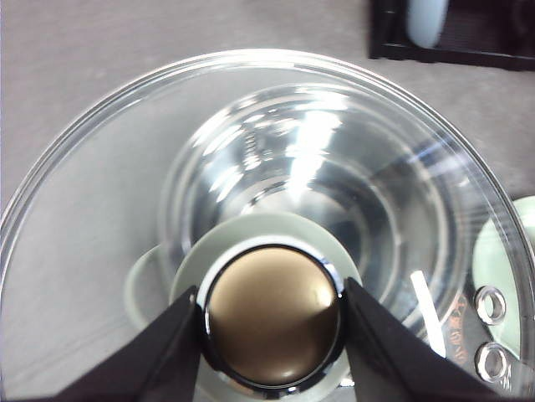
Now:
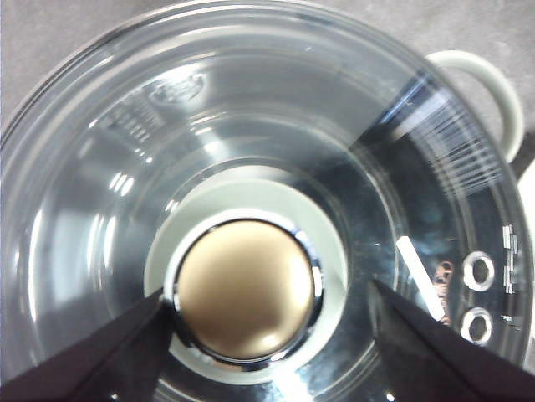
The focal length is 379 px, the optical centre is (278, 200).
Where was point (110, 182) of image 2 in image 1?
[234, 170]
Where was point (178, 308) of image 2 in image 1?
moved
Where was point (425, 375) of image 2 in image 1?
on the gripper
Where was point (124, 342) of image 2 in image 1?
on the gripper
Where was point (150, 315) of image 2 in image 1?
on the gripper
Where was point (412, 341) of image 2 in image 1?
on the gripper
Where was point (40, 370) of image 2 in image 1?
on the gripper
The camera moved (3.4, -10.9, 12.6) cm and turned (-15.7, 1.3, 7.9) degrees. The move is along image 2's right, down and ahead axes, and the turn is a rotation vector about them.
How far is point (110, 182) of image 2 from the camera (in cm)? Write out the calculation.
Same point in image 1: (234, 170)
Lens distortion: small
Corrected for the turn = (234, 170) rotated by (15.7, -1.3, -7.9) degrees = (211, 68)
Parallax in y = 68 - 182 = -114 px
Pixels from centre = 68 - 200 = -132 px
Depth = (focal length * move down - pixels from centre * move ahead) / parallax = (379 * (-10.9) - (-132) * 12.6) / (-114) = (-4131.1 - (-1663.2)) / (-114) = -2467.9 / (-114) = 21.6 cm
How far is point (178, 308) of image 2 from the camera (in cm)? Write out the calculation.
Same point in image 1: it moved, so can't triangulate
Estimated depth: about 10.7 cm
